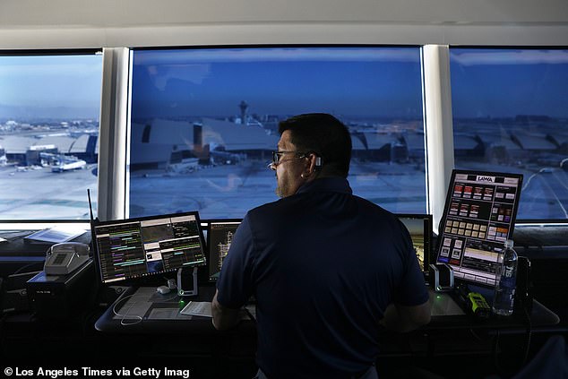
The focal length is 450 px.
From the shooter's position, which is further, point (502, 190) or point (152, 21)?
point (152, 21)

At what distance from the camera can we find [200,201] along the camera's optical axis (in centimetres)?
359

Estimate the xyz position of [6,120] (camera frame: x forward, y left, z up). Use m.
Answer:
(3.54, 2.16, 0.54)

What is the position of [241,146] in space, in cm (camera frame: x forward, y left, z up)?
(355, 33, 34)

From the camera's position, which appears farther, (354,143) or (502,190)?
(354,143)

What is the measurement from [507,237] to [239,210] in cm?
191

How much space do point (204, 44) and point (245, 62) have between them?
40 cm

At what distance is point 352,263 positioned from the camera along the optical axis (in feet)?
4.26

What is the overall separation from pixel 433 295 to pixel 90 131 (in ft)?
8.92

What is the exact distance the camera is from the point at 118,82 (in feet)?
11.0

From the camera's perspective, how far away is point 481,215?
2578 mm

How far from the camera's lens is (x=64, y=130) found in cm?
352

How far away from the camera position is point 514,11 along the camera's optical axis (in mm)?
3182

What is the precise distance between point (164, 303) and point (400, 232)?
1.53 m

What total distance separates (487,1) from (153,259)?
2805 millimetres

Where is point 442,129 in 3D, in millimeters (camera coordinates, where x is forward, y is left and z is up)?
(3350, -1165, 442)

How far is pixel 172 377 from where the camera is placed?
2.73m

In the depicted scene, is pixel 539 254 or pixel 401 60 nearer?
pixel 539 254

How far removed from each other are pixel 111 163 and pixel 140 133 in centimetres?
33

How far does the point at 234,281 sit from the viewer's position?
1392mm

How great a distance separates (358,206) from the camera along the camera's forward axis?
138 centimetres
